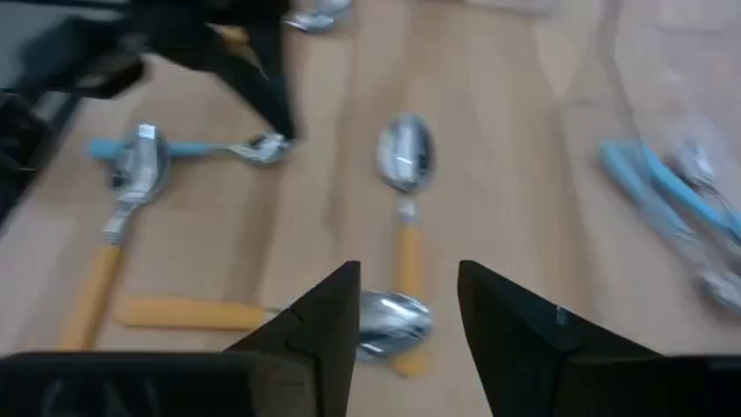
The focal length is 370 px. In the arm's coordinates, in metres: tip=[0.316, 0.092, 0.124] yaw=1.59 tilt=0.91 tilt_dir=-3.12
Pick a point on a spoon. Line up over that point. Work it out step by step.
Spoon: at (405, 144)
Going straight down, the gripper lands at: (395, 350)
Error right in the picture ~ 0.012 m
Error up in the picture ~ 0.147 m
Picture right, in the arm's axes = (cos(yaw), sin(yaw)) = (cos(1.59), sin(1.59)) = (-0.019, 1.000)
Picture up, in the arm's axes = (-sin(yaw), cos(yaw)) = (-1.000, -0.019)
Move = error right * picture right + error up * picture up = 0.012 * (-0.019, 1.000) + 0.147 * (-1.000, -0.019) = (-0.147, 0.009) m
Goal = tip + move = (0.316, 0.092) + (-0.147, 0.009) = (0.169, 0.101) m
Length of the move = sqrt((-0.147)**2 + 0.009**2) = 0.147 m
Lined up before moving (within 0.02 m)? 0.147 >= 0.02, so no
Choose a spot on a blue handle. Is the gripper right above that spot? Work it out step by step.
Blue handle: at (101, 148)
Going straight down, the gripper lands at: (395, 350)
Error right in the picture ~ -0.223 m
Error up in the picture ~ 0.147 m
Picture right, in the arm's axes = (cos(yaw), sin(yaw)) = (cos(1.59), sin(1.59)) = (-0.019, 1.000)
Picture up, in the arm's axes = (-sin(yaw), cos(yaw)) = (-1.000, -0.019)
Move = error right * picture right + error up * picture up = -0.223 * (-0.019, 1.000) + 0.147 * (-1.000, -0.019) = (-0.143, -0.226) m
Goal = tip + move = (0.316, 0.092) + (-0.143, -0.226) = (0.173, -0.134) m
Length of the move = sqrt((-0.143)**2 + (-0.226)**2) = 0.267 m
Lined up (within 0.02 m)? 0.267 >= 0.02, so no
